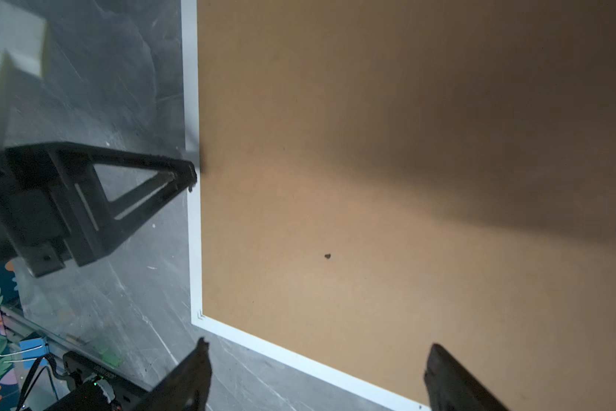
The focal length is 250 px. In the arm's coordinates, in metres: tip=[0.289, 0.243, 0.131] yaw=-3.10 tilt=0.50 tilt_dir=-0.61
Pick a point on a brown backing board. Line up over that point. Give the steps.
Brown backing board: pixel (430, 141)
Going straight down, the gripper lands at: (364, 268)
Offset right in the image ≈ 0.037 m
Offset up in the image ≈ 0.082 m
Image right, in the arm's axes = (cos(yaw), sin(yaw)) = (cos(-3.10), sin(-3.10)) = (-0.999, -0.042)
Image up, in the arm's axes = (-sin(yaw), cos(yaw)) = (0.042, -0.999)
Move = offset right × image right + offset up × image up = 0.037 × (-0.999, -0.042) + 0.082 × (0.042, -0.999) = (-0.034, -0.083) m
New position = tip + move = (0.289, 0.243) + (-0.034, -0.083) = (0.255, 0.160) m
Distance to move = √((-0.034)² + (-0.083)²) = 0.090 m
Lined up before moving (within 0.02 m)? 0.090 ≥ 0.02, so no
